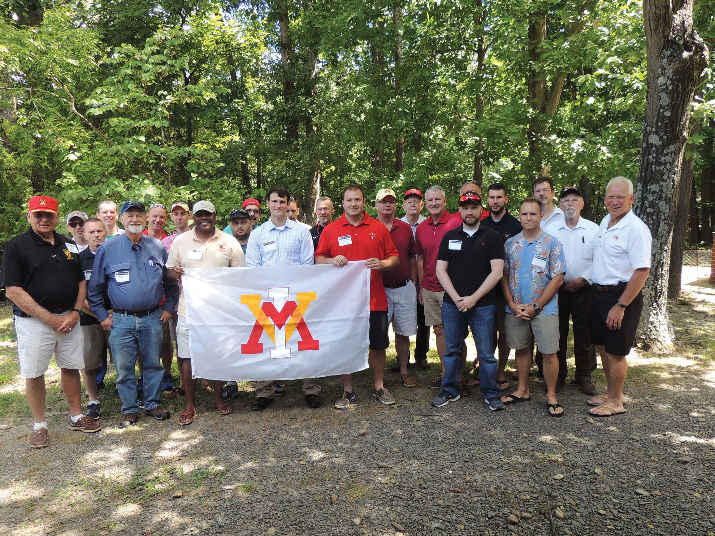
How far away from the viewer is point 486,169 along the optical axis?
467 inches

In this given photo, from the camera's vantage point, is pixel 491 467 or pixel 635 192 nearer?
pixel 491 467

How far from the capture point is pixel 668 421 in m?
4.12

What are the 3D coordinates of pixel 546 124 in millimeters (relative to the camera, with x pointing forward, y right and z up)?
(9264, 3830, 2893)

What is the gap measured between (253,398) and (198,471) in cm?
162

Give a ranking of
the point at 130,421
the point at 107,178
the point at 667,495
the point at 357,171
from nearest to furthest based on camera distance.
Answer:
the point at 667,495 < the point at 130,421 < the point at 107,178 < the point at 357,171

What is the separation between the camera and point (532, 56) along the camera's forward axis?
33.1 ft

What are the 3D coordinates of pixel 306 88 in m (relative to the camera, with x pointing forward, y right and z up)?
(12.82, -1.43, 5.01)

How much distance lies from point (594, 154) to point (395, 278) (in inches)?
187

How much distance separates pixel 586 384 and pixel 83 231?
5821 mm

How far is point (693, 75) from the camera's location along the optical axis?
5494mm

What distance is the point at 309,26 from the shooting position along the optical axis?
1146 cm

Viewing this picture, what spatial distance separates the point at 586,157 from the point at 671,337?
128 inches

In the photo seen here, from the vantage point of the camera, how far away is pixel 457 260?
14.8 feet

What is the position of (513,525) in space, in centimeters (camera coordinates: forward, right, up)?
(280, 97, -160)

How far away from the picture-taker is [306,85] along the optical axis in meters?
12.8

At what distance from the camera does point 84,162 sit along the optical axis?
28.0 feet

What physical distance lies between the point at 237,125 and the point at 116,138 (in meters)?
5.95

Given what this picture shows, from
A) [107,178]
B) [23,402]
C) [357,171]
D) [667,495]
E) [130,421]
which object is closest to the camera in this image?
[667,495]

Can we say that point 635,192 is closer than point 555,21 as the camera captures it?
Yes

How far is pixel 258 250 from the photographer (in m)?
4.87

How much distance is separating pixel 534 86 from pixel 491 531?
10013 millimetres

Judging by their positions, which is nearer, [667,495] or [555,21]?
[667,495]
